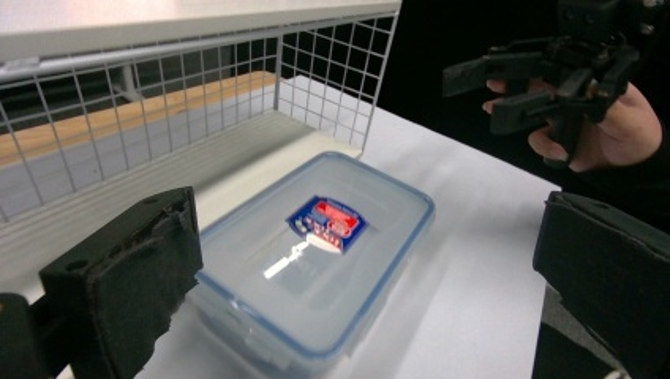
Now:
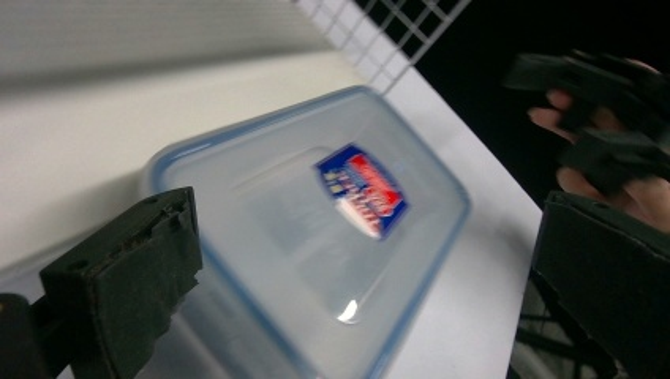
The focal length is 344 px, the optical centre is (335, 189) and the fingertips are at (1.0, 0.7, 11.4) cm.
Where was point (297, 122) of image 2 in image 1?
[273, 196]
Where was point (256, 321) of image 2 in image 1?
[259, 323]
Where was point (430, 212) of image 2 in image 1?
[390, 222]
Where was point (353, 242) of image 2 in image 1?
[323, 260]
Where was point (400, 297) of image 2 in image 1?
[366, 287]
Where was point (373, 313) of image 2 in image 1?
[343, 302]
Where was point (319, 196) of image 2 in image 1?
[295, 238]
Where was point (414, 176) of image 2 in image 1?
[373, 200]
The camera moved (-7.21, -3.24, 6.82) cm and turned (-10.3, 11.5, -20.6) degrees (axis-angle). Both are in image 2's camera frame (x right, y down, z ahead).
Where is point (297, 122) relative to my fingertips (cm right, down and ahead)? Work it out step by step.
Same point in image 1: (273, 196)
Lens distortion: small
Corrected for the turn = (273, 196) rotated by (10.3, -11.5, 20.6) degrees = (211, 96)
Parallax in x = 211 - 297 = -86 px
Pixels from centre = 211 - 335 = -124 px
Depth = (focal length × move right - pixels from centre × move ahead) / parallax = (344 × (-7.21) - (-124) × 6.82) / (-86) = (-2480.24 - (-845.68)) / (-86) = -1634.56 / (-86) = 19.0 cm
Right of the camera = (x - centre x) × depth / focal length = (297 - 335) × 19.0 / 344 = -2.1 cm
Down from the camera = (y - centre y) × depth / focal length = (122 - 189) × 19.0 / 344 = -3.7 cm
Offset = (right, down, depth) - fingertips = (-2.1, -3.7, 19.0) - (1.0, 0.7, 11.4) = (-3.1, -4.4, 7.6) cm
Is that point where the fingertips would close? no
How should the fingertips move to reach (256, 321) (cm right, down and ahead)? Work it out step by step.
Same point in image 1: (259, 323)
Lens distortion: small
Corrected for the turn = (259, 323) rotated by (10.3, -11.5, 20.6) degrees = (155, 216)
Parallax in y = 216 - 321 = -105 px
Pixels from centre = 216 - 189 = 27 px
Depth = (focal length × move down - pixels from centre × move ahead) / parallax = (344 × (-3.24) - 27 × 6.82) / (-105) = (-1114.56 - 184.14) / (-105) = -1298.7 / (-105) = 12.4 cm
Right of the camera = (x - centre x) × depth / focal length = (256 - 335) × 12.4 / 344 = -2.8 cm
Down from the camera = (y - centre y) × depth / focal length = (321 - 189) × 12.4 / 344 = 4.8 cm
Offset = (right, down, depth) - fingertips = (-2.8, 4.8, 12.4) - (1.0, 0.7, 11.4) = (-3.8, 4.1, 1.0) cm
Is that point where the fingertips would close? no
